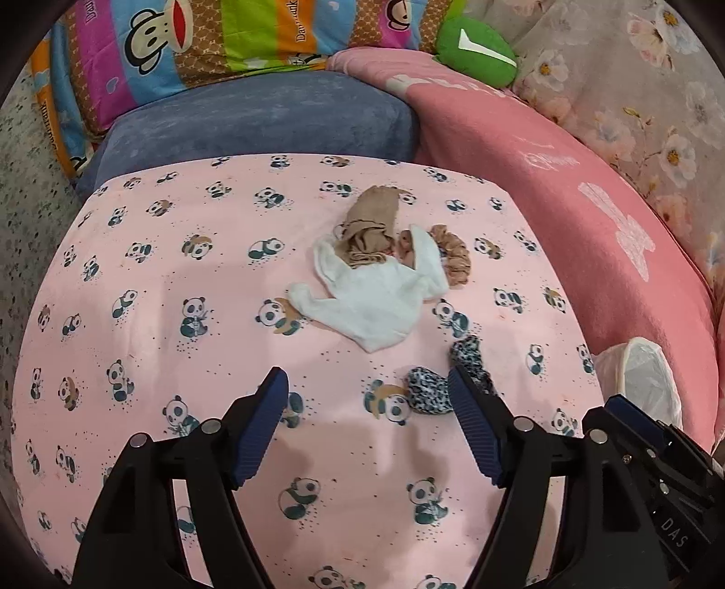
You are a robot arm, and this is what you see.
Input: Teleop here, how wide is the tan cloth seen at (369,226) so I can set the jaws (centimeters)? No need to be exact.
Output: 4
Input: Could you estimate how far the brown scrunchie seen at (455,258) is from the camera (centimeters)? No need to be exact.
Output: 25
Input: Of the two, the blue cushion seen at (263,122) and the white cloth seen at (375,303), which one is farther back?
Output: blue cushion
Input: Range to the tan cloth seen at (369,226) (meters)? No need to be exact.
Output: 0.22
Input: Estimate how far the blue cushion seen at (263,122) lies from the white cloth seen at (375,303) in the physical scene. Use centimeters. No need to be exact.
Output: 42
